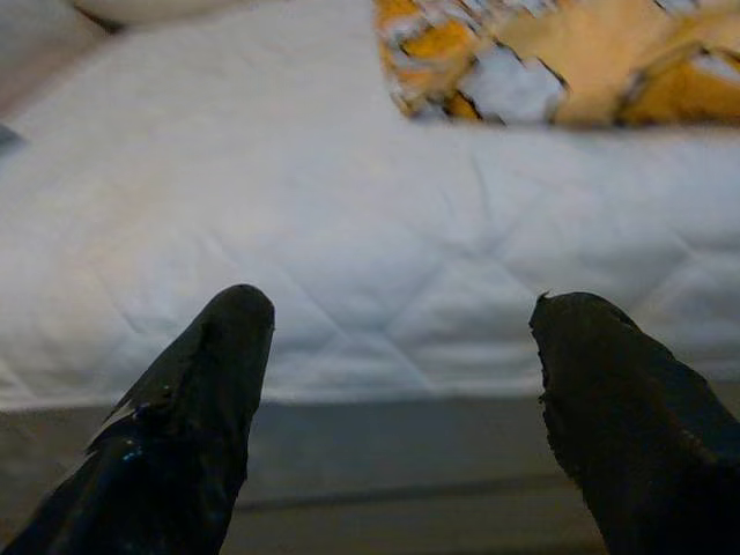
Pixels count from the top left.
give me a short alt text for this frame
Dark gripper fingers over a quilted mattress
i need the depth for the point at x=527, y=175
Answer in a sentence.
The z-distance from the camera to the point at x=527, y=175 is 16.1 inches.
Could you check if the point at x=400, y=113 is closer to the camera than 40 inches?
yes
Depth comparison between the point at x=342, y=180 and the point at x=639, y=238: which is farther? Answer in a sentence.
Between the point at x=639, y=238 and the point at x=342, y=180, the one that lies farther from the camera is the point at x=342, y=180.
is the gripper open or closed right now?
The gripper is open, with a wide gap between its fingers.
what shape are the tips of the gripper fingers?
Rounded and tapered
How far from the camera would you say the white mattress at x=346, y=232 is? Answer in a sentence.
Relative to the camera, the white mattress at x=346, y=232 sits at a depth of 16.2 inches.
